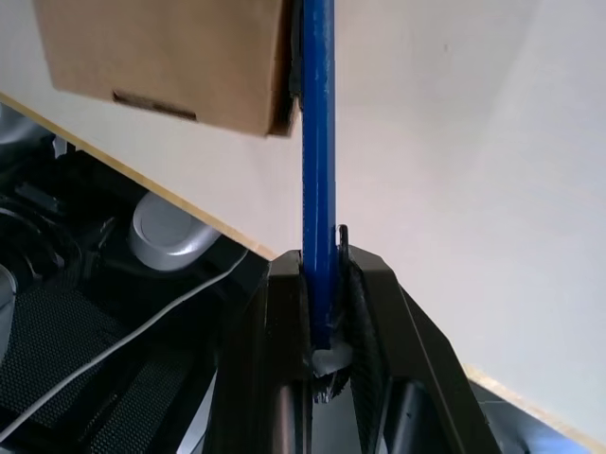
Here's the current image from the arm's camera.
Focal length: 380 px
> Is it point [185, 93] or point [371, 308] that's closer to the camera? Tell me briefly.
Point [371, 308] is closer.
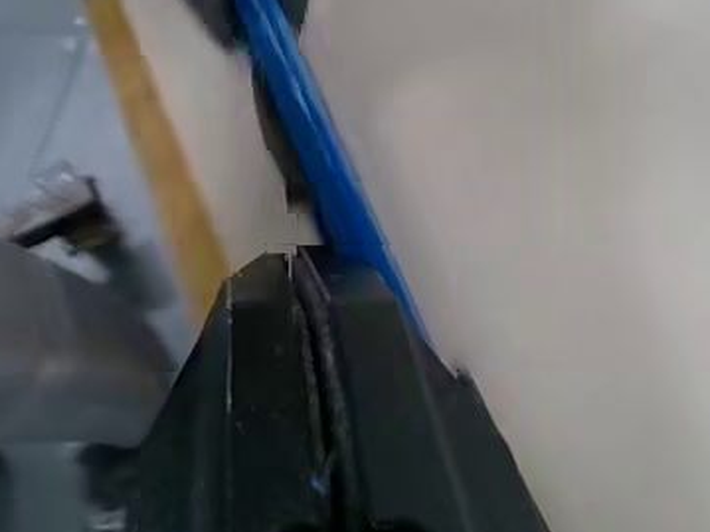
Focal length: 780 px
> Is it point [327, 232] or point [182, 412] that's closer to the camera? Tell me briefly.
Point [182, 412] is closer.
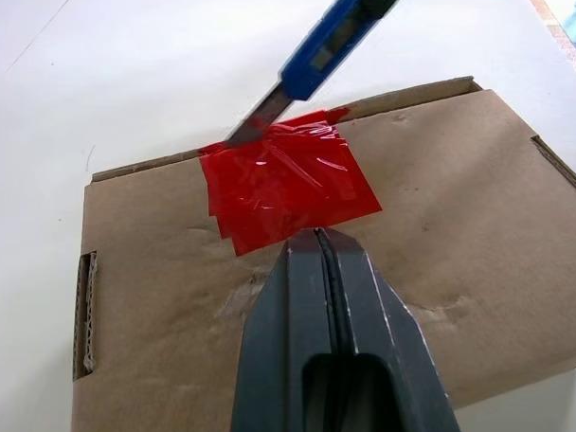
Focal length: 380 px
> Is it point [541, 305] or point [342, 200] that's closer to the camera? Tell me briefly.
Point [541, 305] is closer.
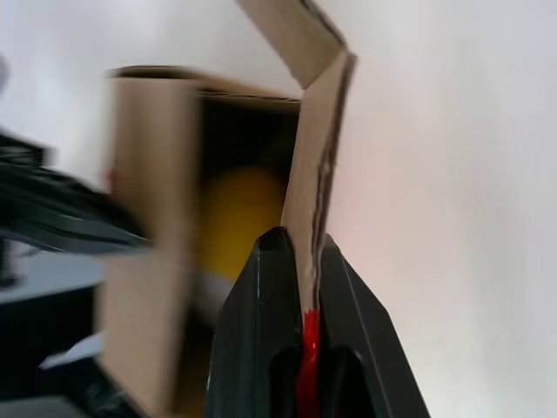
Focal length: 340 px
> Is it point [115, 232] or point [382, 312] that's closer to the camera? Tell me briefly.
Point [382, 312] is closer.
